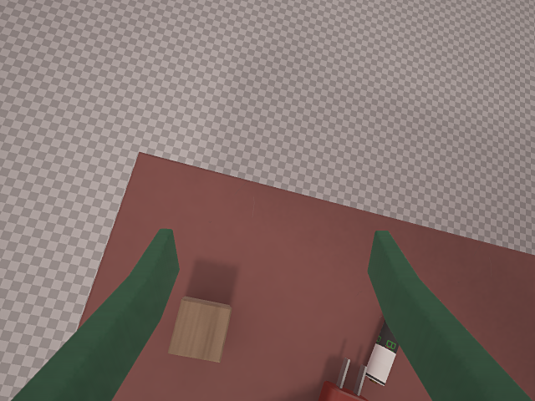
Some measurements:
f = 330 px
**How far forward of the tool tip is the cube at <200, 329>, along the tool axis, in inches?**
1.1 in

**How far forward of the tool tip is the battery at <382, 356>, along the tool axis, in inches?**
1.7 in

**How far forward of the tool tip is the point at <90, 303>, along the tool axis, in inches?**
1.9 in

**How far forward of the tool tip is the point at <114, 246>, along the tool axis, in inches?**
2.9 in

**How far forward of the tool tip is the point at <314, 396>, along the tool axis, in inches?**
1.1 in

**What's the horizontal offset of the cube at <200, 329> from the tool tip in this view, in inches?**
left by 1.6 in

